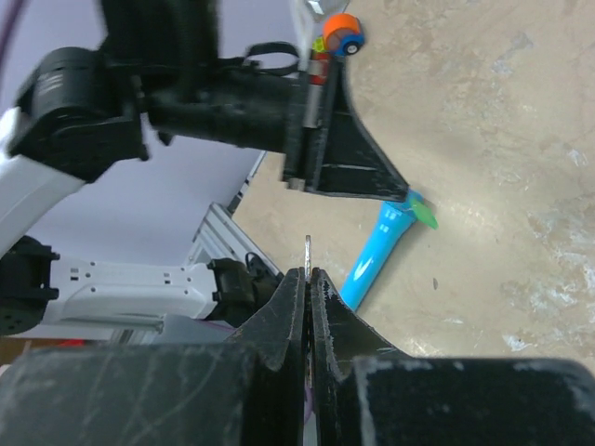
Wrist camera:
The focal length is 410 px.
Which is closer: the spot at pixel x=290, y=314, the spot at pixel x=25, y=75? the spot at pixel x=290, y=314
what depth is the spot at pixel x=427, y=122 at 56.4 centimetres
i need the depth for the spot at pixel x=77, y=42 60.7 centimetres
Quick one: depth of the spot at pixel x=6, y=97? 59.6 centimetres
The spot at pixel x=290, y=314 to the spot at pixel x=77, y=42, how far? 66.9 centimetres
